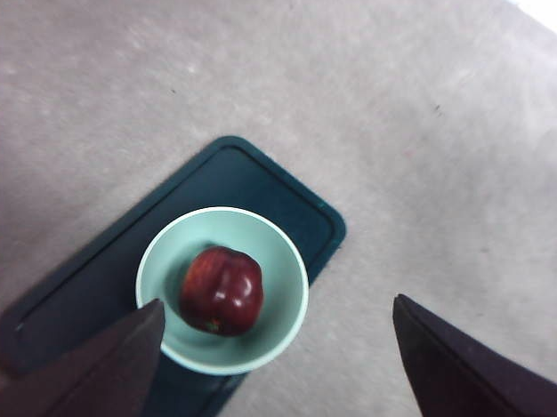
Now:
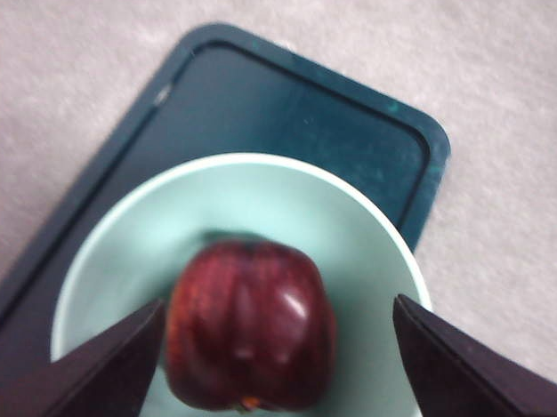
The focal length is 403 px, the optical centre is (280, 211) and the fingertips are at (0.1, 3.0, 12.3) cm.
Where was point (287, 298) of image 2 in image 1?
[245, 277]
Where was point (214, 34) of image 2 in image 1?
[234, 142]
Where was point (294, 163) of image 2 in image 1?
[261, 218]
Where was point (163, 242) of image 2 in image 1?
[187, 242]
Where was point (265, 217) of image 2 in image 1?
[240, 241]
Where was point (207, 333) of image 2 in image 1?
[207, 282]
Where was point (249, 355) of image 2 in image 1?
[222, 297]
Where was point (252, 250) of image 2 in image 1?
[233, 253]
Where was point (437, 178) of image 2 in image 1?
[335, 246]
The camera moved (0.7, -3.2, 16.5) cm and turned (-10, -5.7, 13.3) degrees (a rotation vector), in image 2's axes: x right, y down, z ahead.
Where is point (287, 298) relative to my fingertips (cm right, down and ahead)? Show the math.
Same point in image 1: (245, 277)
Lens distortion: small
Corrected for the turn = (245, 277) rotated by (10, 5.7, -13.3) degrees = (293, 208)
Shift in y = 208 - 298 = -90 px
Pixels from centre = 208 - 211 = -3 px
Depth = (focal length · move down - pixels from centre · move ahead) / shift = (403 · (-3.2) - (-3) · 16.5) / (-90) = (-1289.6 - (-49.5)) / (-90) = -1240.1 / (-90) = 13.8 cm
Right of the camera = (x - centre x) · depth / focal length = (287 - 280) · 13.8 / 403 = 0.2 cm
Down from the camera = (y - centre y) · depth / focal length = (298 - 211) · 13.8 / 403 = 3.0 cm
Offset = (right, down, depth) - fingertips = (0.2, 3.0, 13.8) - (0.1, 3.0, 12.3) = (0.1, 0.0, 1.5) cm
Would the fingertips close on that exact spot? maybe
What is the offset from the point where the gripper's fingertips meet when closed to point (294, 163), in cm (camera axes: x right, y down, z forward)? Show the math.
Same point in image 1: (261, 218)
Lens distortion: small, but the point shifts too little to triangulate reliably
Estimated depth ≈ 14.7 cm
Right of the camera = (x - centre x) · depth / focal length = (294 - 280) · 14.7 / 403 = 0.5 cm
Down from the camera = (y - centre y) · depth / focal length = (163 - 211) · 14.7 / 403 = -1.8 cm
Offset = (right, down, depth) - fingertips = (0.5, -1.8, 14.7) - (0.1, 3.0, 12.3) = (0.4, -4.8, 2.4) cm
Would the fingertips close on that exact spot? no
